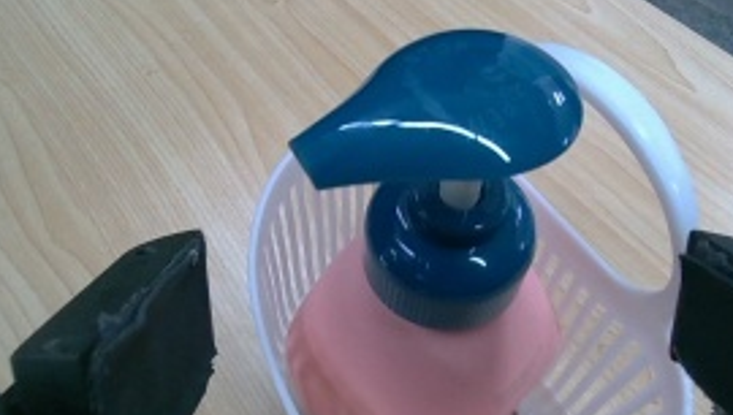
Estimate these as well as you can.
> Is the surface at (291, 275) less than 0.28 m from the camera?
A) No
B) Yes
B
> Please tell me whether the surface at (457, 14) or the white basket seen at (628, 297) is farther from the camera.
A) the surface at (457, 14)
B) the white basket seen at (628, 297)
A
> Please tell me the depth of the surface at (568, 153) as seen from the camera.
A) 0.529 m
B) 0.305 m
B
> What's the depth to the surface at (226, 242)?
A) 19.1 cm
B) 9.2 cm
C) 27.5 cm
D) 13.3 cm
C
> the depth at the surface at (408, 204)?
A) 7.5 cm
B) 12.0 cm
B
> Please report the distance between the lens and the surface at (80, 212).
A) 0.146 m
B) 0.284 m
B
